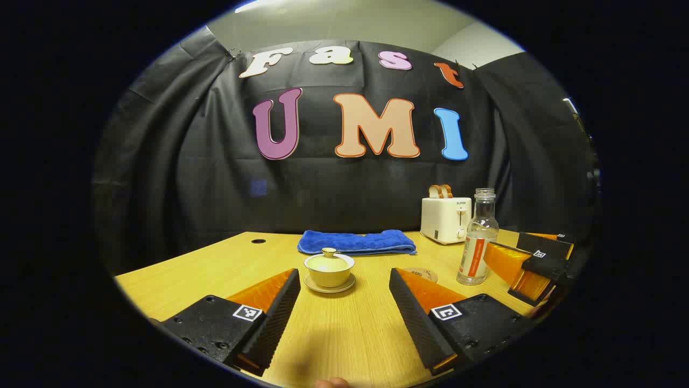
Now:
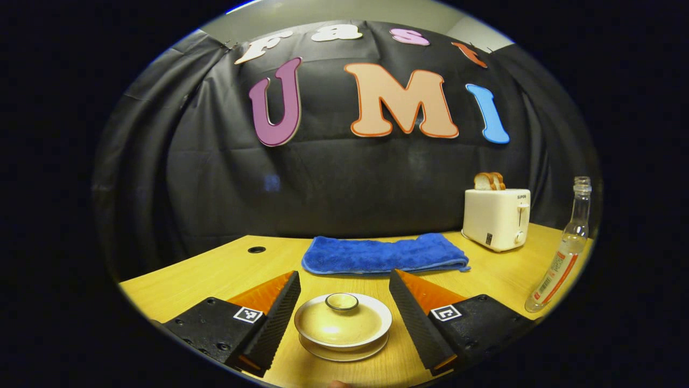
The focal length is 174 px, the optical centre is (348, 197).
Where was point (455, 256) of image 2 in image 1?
[404, 242]
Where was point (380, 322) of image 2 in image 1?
[350, 263]
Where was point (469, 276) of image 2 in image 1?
[417, 259]
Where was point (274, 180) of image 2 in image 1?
[272, 187]
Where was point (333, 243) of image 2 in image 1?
[319, 235]
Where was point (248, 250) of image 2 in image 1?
[250, 241]
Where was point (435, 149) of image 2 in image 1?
[400, 165]
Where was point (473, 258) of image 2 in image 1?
[424, 247]
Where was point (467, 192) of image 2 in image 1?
[423, 199]
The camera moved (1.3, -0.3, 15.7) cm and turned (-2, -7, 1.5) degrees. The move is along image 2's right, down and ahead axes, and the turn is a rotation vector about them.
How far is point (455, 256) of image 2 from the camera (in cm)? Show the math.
Same point in image 1: (404, 242)
Lens distortion: too large to triangulate
Depth ≈ 25.2 cm
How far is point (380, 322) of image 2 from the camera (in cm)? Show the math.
Same point in image 1: (350, 263)
Lens distortion: too large to triangulate
Depth ≈ 10.2 cm
